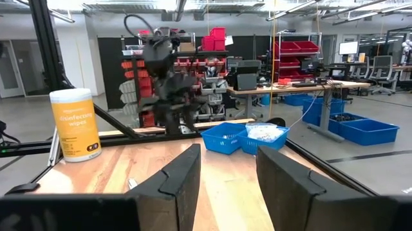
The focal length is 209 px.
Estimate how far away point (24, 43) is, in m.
4.96
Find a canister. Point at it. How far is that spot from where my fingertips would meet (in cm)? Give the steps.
Where the fingertips would meet: pixel (227, 152), depth: about 10.9 cm
Canister: pixel (75, 125), depth: about 59.8 cm
Ahead = object depth - fingertip depth = 59.8 - 10.9 = 48.9 cm
Right of the fingertips: about -39.3 cm
Down from the fingertips: about 0.6 cm
Total distance = sqrt(ahead^2 + right^2 + down^2) = sqrt(48.9^2 + (-39.3)^2 + 0.6^2) = 62.7 cm
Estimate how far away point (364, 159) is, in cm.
222.5
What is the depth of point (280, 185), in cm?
7.7
